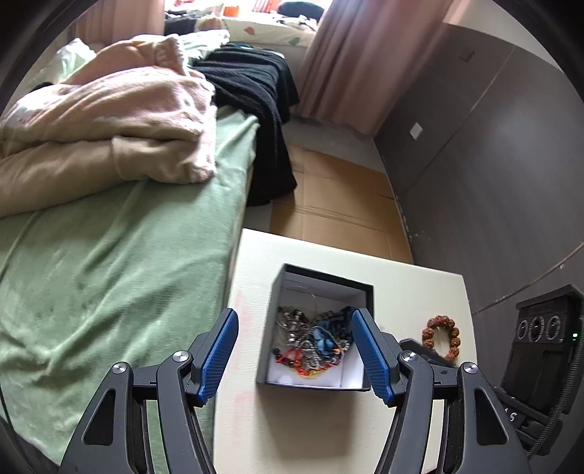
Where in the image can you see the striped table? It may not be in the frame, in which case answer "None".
None
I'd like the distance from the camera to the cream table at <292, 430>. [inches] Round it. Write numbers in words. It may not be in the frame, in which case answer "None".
seven inches
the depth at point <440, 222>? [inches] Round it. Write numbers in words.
thirty-three inches
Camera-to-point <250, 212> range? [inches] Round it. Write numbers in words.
thirty-four inches
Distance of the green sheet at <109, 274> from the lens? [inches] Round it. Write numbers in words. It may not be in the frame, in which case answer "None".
eight inches
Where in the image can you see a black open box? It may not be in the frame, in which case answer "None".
<321, 288>
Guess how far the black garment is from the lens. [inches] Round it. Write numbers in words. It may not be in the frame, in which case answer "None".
eighteen inches
